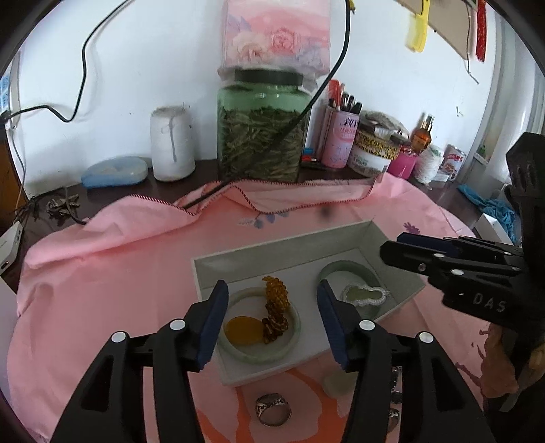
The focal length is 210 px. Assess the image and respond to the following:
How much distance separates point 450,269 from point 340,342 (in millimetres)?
79

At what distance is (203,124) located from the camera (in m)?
0.317

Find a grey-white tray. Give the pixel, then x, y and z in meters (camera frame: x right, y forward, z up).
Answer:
(286, 254), at (0.012, 0.189, -0.020)

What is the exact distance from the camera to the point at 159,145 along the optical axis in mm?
260

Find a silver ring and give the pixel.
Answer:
(273, 409)

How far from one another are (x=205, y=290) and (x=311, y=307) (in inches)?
3.79

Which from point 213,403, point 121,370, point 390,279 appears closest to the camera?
point 121,370

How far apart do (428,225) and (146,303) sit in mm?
420

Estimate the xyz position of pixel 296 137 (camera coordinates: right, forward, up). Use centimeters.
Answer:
(2.9, 24.4, 11.9)

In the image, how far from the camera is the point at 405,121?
16.05 inches

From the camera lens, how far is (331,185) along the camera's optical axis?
309mm

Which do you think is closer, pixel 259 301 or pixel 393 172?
pixel 259 301

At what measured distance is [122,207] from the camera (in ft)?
0.591

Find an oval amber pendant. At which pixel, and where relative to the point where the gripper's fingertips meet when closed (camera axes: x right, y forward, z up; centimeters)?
[244, 330], offset (-2.2, 1.6, -4.0)

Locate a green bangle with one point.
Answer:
(341, 268)

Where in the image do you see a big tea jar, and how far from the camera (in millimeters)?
[264, 126], 223 millimeters

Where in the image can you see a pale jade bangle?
[296, 336]

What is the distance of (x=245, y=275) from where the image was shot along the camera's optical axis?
0.184 meters

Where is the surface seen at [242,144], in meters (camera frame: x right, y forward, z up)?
(-0.037, 0.236, 0.105)

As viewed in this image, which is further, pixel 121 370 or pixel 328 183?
pixel 328 183

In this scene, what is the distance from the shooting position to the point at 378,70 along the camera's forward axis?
0.302 m

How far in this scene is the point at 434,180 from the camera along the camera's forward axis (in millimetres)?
478

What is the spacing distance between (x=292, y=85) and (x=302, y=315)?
249mm
